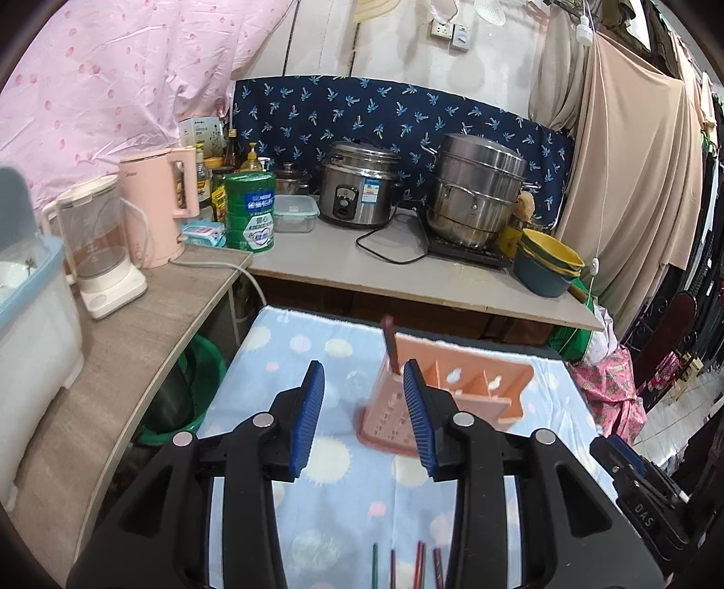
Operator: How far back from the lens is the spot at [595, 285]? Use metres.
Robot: About 1.045 metres from the camera.
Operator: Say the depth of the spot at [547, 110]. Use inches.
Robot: Roughly 32.0 inches from the viewpoint.
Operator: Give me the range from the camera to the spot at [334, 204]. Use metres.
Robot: The depth is 0.816 metres.
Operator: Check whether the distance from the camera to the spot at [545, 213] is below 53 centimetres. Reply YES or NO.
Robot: NO
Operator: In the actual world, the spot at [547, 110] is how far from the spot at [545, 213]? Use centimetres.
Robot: They're about 48.4 centimetres apart.
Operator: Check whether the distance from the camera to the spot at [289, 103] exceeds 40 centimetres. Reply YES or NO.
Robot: YES
